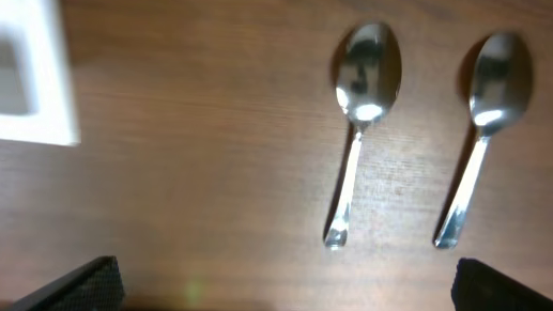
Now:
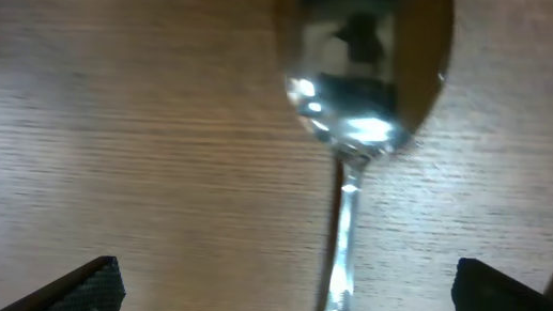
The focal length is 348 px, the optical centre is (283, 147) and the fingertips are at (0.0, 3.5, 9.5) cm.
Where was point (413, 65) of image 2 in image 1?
[385, 87]
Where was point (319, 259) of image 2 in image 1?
[333, 184]
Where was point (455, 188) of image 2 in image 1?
[402, 144]
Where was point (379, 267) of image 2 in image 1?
[364, 189]
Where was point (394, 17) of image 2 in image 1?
[378, 66]
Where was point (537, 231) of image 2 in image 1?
[438, 168]
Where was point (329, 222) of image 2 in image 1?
[342, 161]
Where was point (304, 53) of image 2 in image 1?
[339, 77]
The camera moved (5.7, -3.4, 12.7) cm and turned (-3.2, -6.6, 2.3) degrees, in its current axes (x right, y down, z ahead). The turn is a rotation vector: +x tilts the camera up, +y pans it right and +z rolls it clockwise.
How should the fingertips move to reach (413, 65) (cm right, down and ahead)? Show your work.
In image 1: (385, 87)
Lens distortion: small, but the shift is too small to rely on once the turn is undone
Depth ≈ 8.9 cm
Right of the camera = (x - centre x) · depth / focal length = (413 - 283) · 8.9 / 348 = 3.3 cm
Down from the camera = (y - centre y) · depth / focal length = (65 - 147) · 8.9 / 348 = -2.1 cm
From the fingertips = (right, down, depth) - fingertips = (3.3, -2.1, 8.9) - (0.0, 3.5, 9.5) = (3.3, -5.6, -0.6) cm
Is that point where the fingertips would close? no
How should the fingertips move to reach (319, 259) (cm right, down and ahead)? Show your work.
In image 1: (333, 184)
Lens distortion: small
Without the rotation = (333, 184) rotated by (3.2, 6.6, -2.3) degrees = (376, 162)
Disparity in y = 162 - 259 = -97 px
Pixels from centre = 162 - 147 = 15 px
Depth = (focal length · move down - pixels from centre · move ahead) / disparity = (348 · (-3.4) - 15 · 12.7) / (-97) = (-1183.2 - 190.5) / (-97) = -1373.7 / (-97) = 14.2 cm
Right of the camera = (x - centre x) · depth / focal length = (319 - 283) · 14.2 / 348 = 1.5 cm
Down from the camera = (y - centre y) · depth / focal length = (259 - 147) · 14.2 / 348 = 4.6 cm
From the fingertips = (right, down, depth) - fingertips = (1.5, 4.6, 14.2) - (0.0, 3.5, 9.5) = (1.5, 1.1, 4.7) cm
Is that point where the fingertips would close? no
